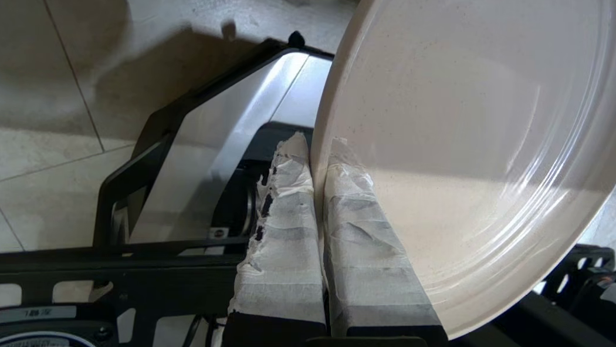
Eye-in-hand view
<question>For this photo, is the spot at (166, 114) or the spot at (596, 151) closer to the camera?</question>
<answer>the spot at (596, 151)</answer>
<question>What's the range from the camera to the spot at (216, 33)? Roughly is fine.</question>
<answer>640 millimetres</answer>
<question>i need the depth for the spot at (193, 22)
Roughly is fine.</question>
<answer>615 millimetres</answer>
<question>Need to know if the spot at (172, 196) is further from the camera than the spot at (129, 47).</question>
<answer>no</answer>
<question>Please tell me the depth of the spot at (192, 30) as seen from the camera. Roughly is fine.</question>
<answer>621 millimetres</answer>
